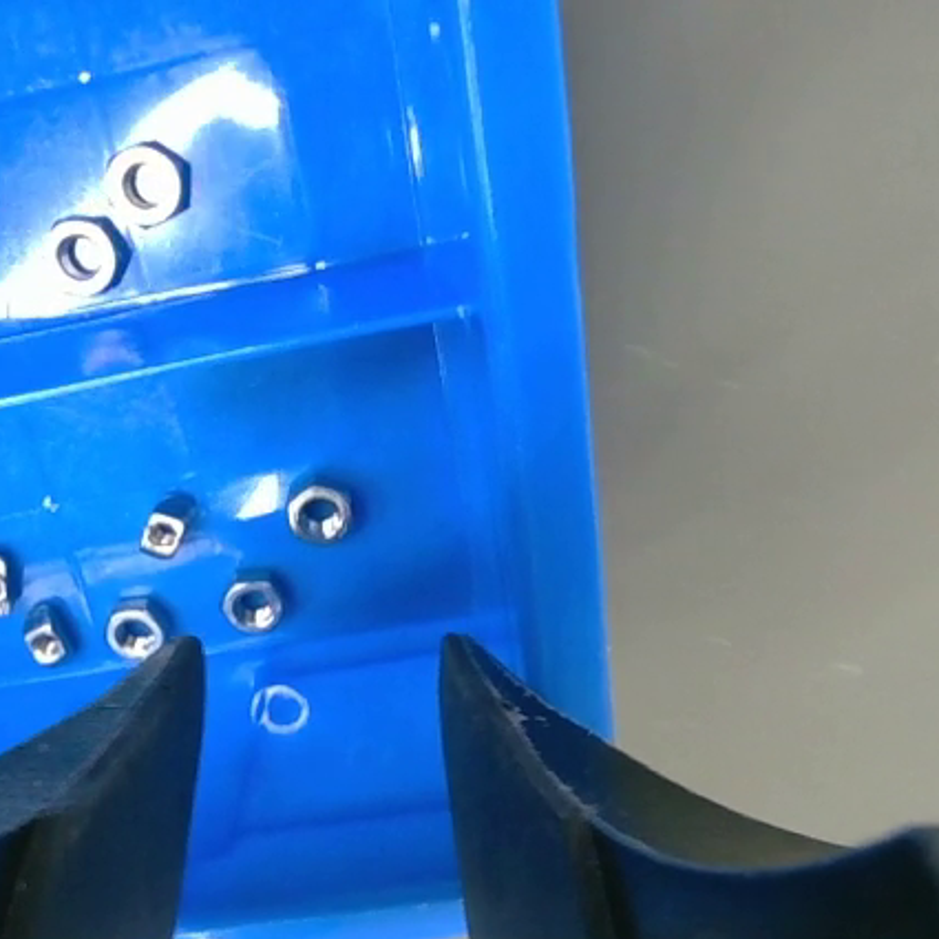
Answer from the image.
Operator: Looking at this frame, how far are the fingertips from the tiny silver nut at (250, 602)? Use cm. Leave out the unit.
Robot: 4.9
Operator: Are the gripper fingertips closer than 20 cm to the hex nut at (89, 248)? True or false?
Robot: true
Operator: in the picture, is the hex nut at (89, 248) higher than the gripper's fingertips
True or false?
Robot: true
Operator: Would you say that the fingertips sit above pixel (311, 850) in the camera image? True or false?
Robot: true
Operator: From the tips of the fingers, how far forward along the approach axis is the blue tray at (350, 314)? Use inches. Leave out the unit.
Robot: 1.5
